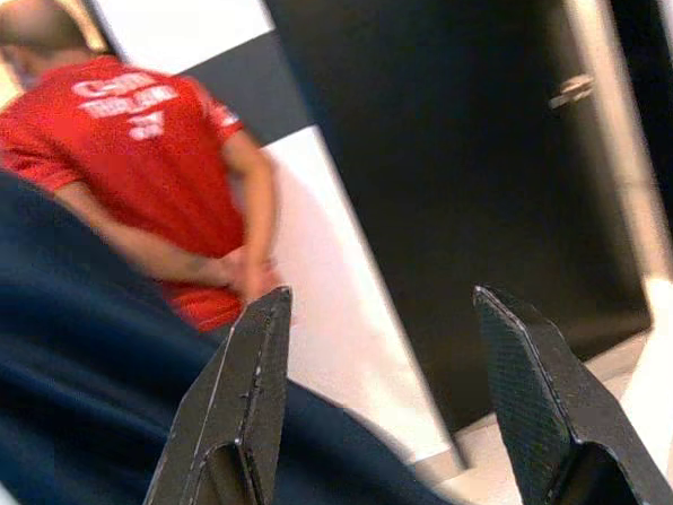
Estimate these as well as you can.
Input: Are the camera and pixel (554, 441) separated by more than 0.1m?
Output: No
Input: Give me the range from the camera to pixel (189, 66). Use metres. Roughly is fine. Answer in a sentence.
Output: The camera sees pixel (189, 66) at a depth of 0.98m.
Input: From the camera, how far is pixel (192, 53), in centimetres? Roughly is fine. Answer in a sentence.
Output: Along the camera's viewing axis, pixel (192, 53) is 98cm out.
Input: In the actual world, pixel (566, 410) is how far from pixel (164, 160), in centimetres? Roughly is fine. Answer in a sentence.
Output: Pixel (164, 160) lies at a distance from pixel (566, 410) of about 92cm.
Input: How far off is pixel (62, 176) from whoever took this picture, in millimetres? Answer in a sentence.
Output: Seen from the camera, pixel (62, 176) lies at a depth of 837mm.
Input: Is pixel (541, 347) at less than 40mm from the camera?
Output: No
